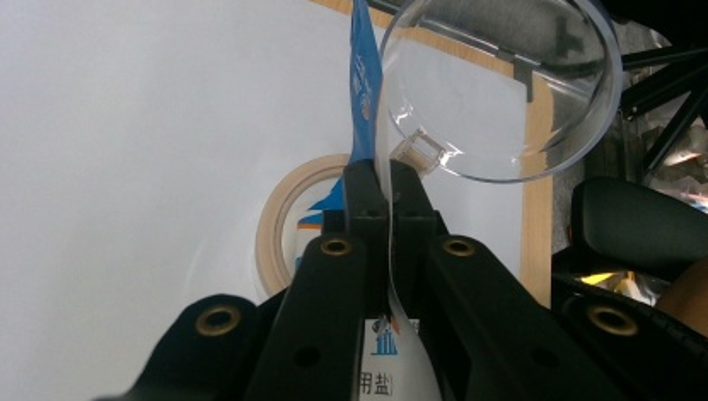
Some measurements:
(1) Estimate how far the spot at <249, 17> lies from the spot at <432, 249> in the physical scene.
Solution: 0.273 m
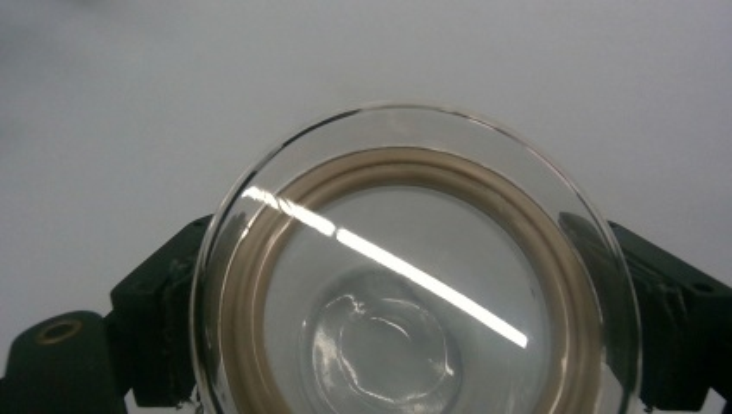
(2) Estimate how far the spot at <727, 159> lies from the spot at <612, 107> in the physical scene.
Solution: 0.064 m
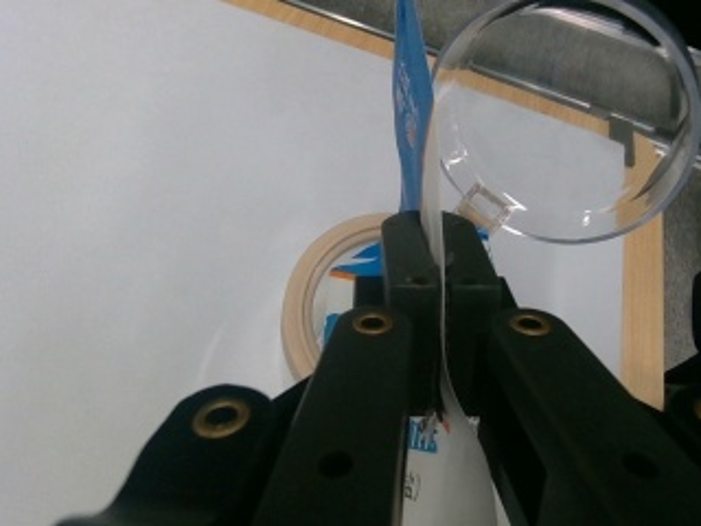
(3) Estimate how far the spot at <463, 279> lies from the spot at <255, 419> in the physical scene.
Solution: 0.045 m
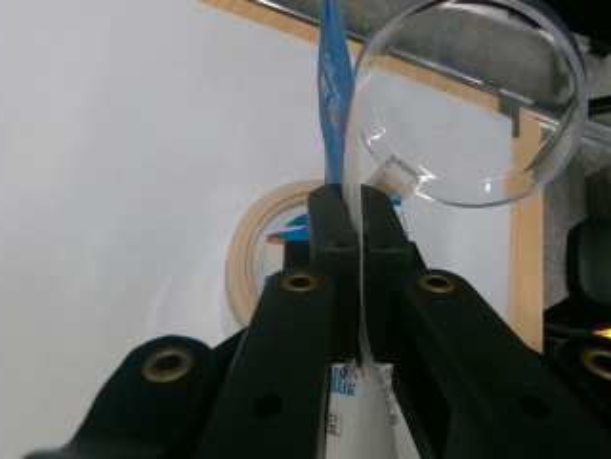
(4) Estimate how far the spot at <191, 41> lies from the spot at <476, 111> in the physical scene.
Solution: 0.236 m
